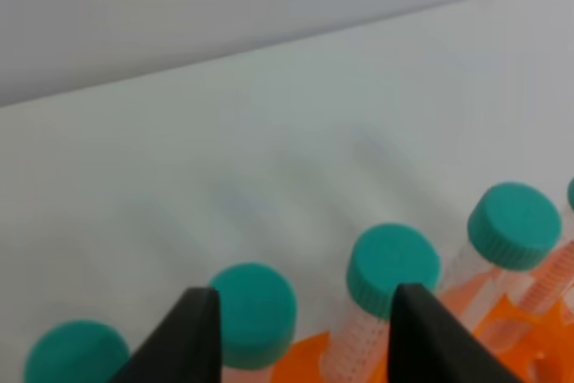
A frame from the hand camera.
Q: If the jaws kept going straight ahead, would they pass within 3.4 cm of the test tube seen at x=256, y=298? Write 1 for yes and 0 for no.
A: 1
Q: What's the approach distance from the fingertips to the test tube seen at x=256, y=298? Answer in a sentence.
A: Ignoring sideways offset, the test tube seen at x=256, y=298 is ahead of the fingertips along the approach axis by 4.1 cm.
